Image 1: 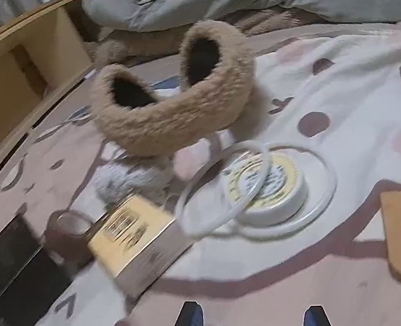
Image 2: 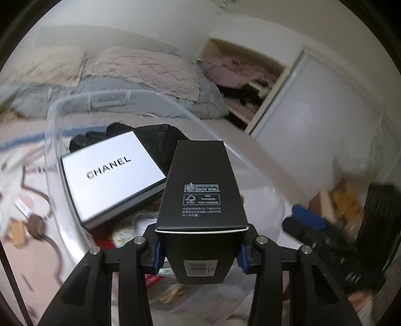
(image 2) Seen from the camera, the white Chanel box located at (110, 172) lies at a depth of 15.4 centimeters.
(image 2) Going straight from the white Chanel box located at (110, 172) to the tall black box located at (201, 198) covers 12.3 centimeters.
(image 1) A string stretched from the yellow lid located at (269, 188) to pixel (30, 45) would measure 110.4 centimeters.
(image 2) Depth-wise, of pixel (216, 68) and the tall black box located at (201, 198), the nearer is the tall black box located at (201, 198).
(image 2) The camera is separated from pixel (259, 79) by 92.6 centimeters.
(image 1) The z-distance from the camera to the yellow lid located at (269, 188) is 17.7 centimeters.
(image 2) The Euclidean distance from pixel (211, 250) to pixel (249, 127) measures 106.4 centimeters.
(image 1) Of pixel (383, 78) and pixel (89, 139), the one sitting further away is pixel (89, 139).
